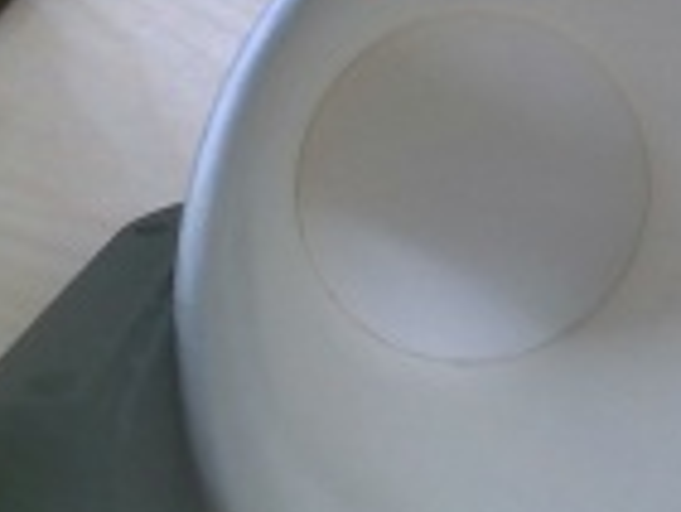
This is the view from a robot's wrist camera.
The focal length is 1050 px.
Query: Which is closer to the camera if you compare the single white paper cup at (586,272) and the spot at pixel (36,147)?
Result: The single white paper cup at (586,272) is closer.
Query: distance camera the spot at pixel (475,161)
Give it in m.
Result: Around 0.141 metres.
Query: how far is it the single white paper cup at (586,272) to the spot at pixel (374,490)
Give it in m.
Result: I get 0.058 metres.
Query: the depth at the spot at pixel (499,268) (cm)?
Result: Somewhere near 14.6 centimetres.
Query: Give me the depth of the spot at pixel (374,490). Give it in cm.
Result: The camera is 10.1 centimetres from the spot at pixel (374,490).
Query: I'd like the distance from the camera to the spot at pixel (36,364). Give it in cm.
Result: Its depth is about 7.6 centimetres.
